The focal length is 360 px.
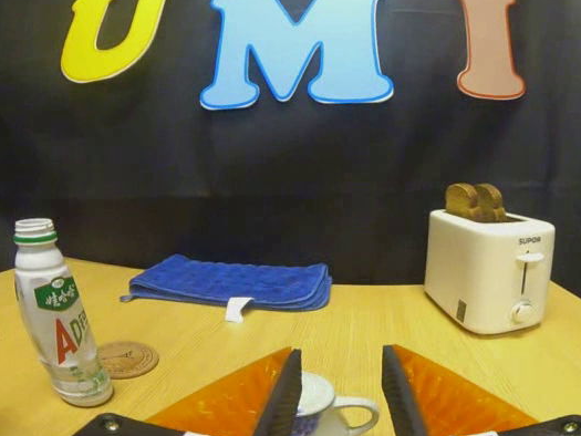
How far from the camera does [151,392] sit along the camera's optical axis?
0.940 feet

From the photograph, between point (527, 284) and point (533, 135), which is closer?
point (527, 284)

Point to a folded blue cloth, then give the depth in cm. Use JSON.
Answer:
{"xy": [229, 282], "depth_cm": 60.7}

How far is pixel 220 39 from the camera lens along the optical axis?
1.919 ft

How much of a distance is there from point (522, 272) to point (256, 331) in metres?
0.345

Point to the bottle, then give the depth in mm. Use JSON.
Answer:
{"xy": [60, 312], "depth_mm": 231}

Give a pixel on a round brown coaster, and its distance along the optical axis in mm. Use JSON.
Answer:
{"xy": [127, 360], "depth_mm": 340}

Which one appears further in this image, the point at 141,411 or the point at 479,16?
the point at 479,16

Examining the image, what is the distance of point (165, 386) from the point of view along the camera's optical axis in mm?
300

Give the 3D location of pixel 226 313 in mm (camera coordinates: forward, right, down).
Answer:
(499, -96, 159)

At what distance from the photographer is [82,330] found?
25.0 cm

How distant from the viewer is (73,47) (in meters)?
0.581

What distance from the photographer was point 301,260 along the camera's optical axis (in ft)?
2.245

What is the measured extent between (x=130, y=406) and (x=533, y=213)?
739mm

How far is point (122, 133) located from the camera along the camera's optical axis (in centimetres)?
63.8

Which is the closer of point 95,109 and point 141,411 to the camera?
point 141,411

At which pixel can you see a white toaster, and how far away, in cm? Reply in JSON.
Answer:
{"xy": [489, 268], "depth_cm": 35.8}

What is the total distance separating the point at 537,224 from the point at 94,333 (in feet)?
1.936

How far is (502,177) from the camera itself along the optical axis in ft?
1.958

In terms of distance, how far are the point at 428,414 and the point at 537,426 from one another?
0.112 ft

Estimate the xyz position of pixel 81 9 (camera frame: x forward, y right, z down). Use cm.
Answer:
(56.0, -49.2, -50.7)
